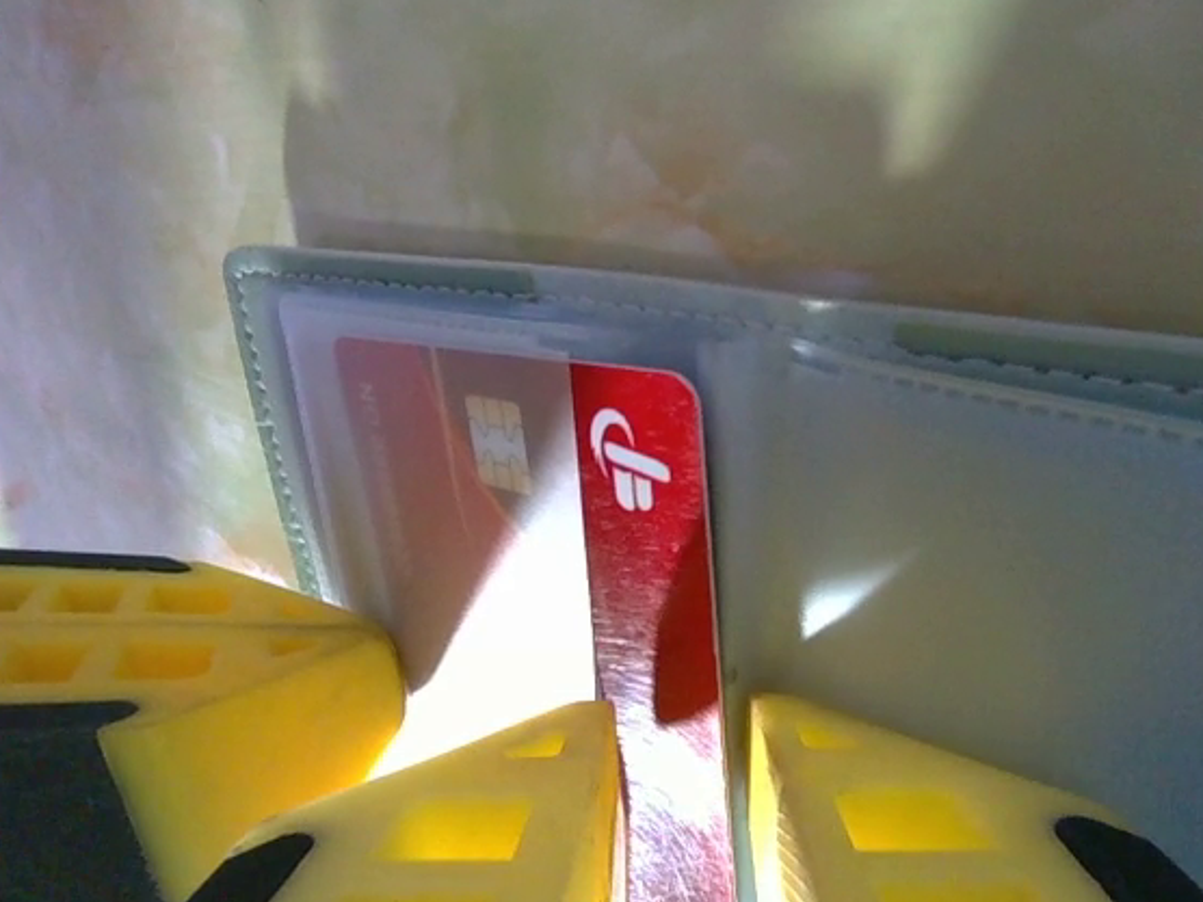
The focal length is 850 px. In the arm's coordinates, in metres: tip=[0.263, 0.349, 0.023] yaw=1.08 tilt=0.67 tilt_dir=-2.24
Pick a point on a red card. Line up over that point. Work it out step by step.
Red card: pixel (643, 537)
Where the gripper would land: (687, 732)
Error right in the picture ≈ -0.004 m
Error up in the picture ≈ 0.024 m
Picture right, in the arm's axes = (cos(yaw), sin(yaw)) = (cos(1.08), sin(1.08)) = (0.471, 0.882)
Picture up, in the arm's axes = (-sin(yaw), cos(yaw)) = (-0.882, 0.471)
Move = error right * picture right + error up * picture up = -0.004 * (0.471, 0.882) + 0.024 * (-0.882, 0.471) = (-0.023, 0.008) m
Goal = tip + move = (0.263, 0.349) + (-0.023, 0.008) = (0.240, 0.357) m
Distance to move = sqrt((-0.023)^2 + 0.008^2) = 0.024 m
Lined up to begin with (within 0.02 m)? 0.024 >= 0.02, so no
